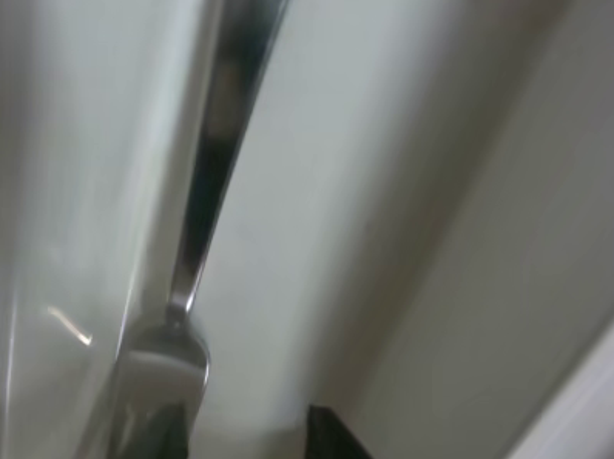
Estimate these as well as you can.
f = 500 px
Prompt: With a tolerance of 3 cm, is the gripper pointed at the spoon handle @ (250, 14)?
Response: nope

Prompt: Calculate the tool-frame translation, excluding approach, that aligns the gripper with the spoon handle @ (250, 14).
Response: right by 0.2 cm, then up by 7.2 cm

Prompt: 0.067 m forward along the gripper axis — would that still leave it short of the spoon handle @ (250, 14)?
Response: nope

